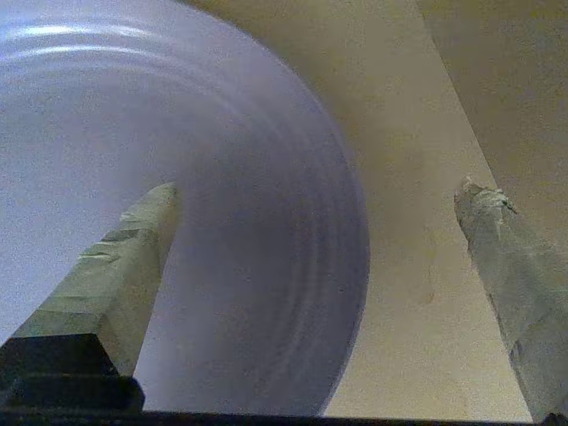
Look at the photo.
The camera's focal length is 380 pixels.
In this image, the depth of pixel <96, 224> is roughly 164 millimetres.
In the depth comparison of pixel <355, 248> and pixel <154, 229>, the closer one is pixel <154, 229>.
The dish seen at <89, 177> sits 169 millimetres from the camera.
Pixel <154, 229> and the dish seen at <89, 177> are 84 millimetres apart.
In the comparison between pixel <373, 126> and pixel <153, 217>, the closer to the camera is pixel <153, 217>.
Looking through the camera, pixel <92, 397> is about 64 millimetres away.
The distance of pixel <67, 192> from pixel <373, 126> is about 145 millimetres.
